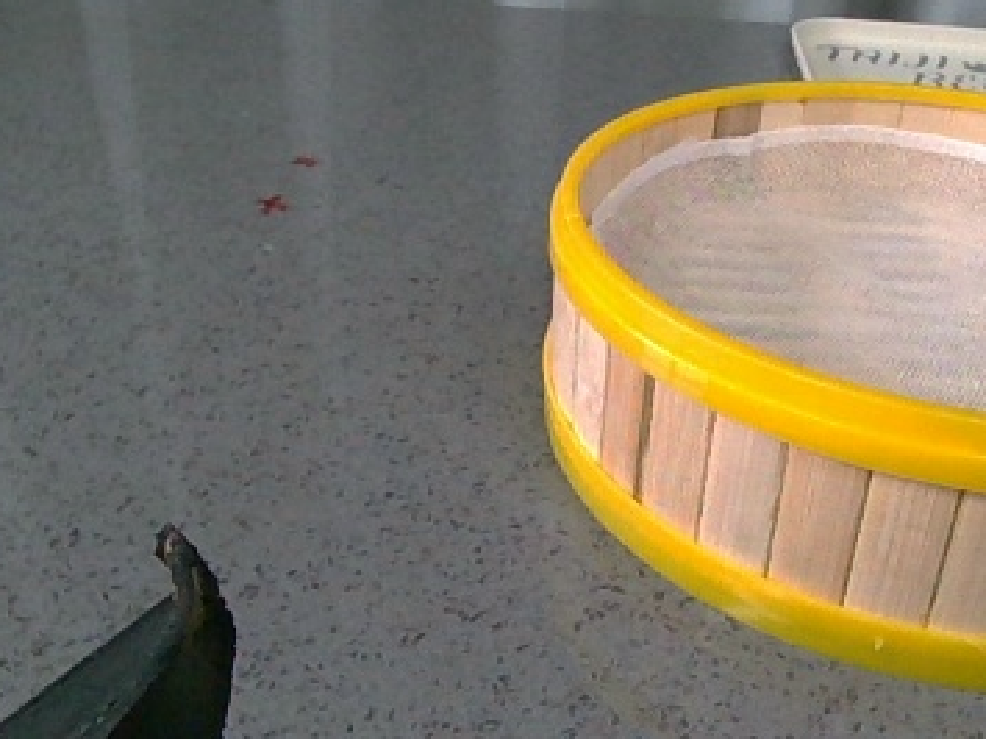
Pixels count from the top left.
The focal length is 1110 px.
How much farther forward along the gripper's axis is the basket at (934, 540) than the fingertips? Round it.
About 0.10 m.
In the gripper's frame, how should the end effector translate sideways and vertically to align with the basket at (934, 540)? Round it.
Right by 0.06 m; down by 0.07 m.
